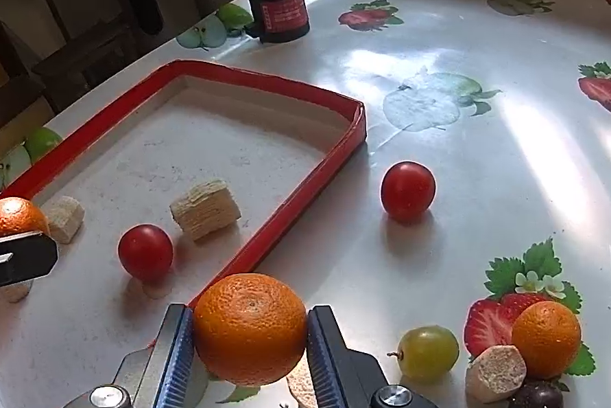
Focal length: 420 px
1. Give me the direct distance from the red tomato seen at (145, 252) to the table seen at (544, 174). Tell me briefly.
10.0 inches or so.
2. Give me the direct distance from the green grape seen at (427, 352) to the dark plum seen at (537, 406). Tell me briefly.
2.2 inches or so.
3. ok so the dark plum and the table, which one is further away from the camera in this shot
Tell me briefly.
That would be the table.
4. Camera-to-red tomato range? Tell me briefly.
9.1 inches or so.
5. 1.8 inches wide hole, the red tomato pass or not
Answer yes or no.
Yes.
